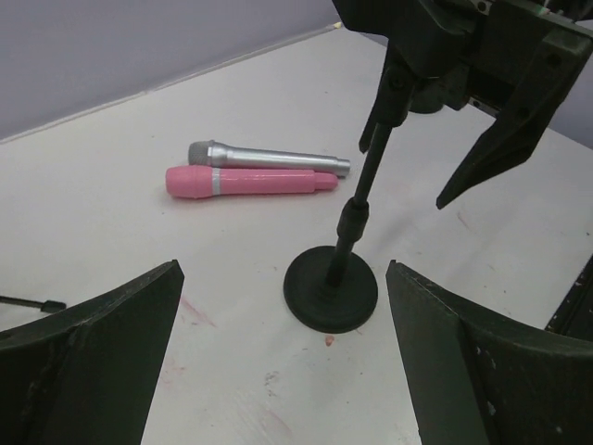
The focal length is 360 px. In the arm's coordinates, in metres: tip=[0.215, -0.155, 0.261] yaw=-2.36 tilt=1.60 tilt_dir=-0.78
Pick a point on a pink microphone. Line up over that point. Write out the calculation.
Pink microphone: pixel (188, 181)
Going straight down, the gripper lands at: (275, 423)
Error right in the image ~ -0.128 m
Error up in the image ~ 0.273 m
Image right, in the arm's axes = (cos(yaw), sin(yaw)) = (cos(-2.36), sin(-2.36)) = (-0.710, -0.704)
Image up, in the arm's axes = (-sin(yaw), cos(yaw)) = (0.704, -0.710)
Move = error right * image right + error up * image up = -0.128 * (-0.710, -0.704) + 0.273 * (0.704, -0.710) = (0.283, -0.104) m
Goal = tip + move = (0.215, -0.155) + (0.283, -0.104) = (0.498, -0.259) m
Distance to move = sqrt(0.283**2 + (-0.104)**2) = 0.302 m
Lined up before the move (within 0.02 m)? 0.302 >= 0.02, so no
